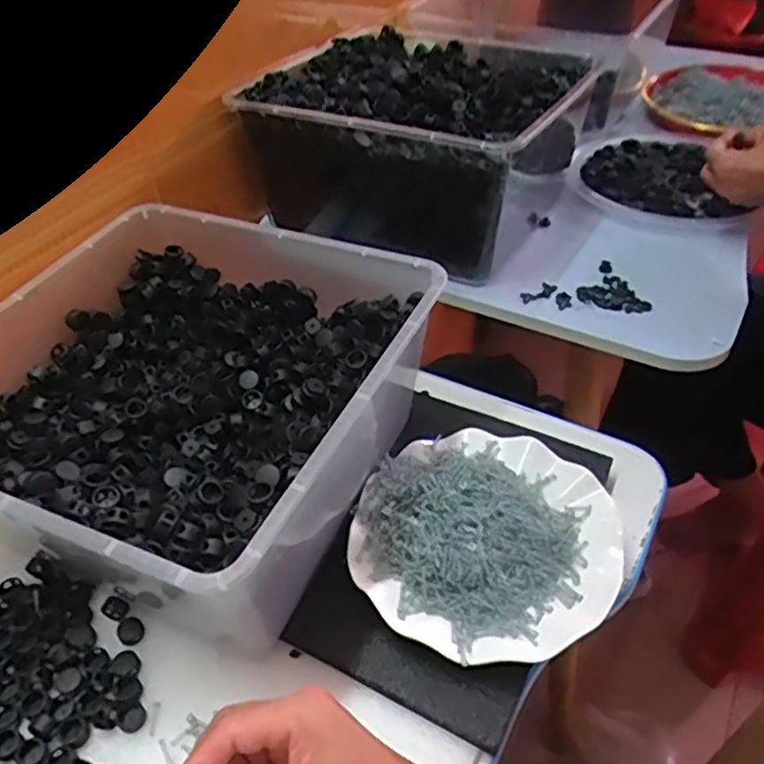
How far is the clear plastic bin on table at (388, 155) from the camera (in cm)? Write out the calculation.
Edge pixels: (223, 100), (575, 100)
True size ≈ 37.1 cm
Size in pixels = 575 − 223 = 352 px
Focal length ≈ 680 px
Distance = focal length × true size ÷ size in pixels = 680 × 37.1 ÷ 352 = 71.7 cm
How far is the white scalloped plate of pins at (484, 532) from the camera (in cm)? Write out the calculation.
Edge pixels: (347, 546), (623, 546)
True size ≈ 19.8 cm
Size in pixels = 623 − 347 = 276 px
Distance = focal length × true size ÷ size in pixels = 680 × 19.8 ÷ 276 = 48.8 cm
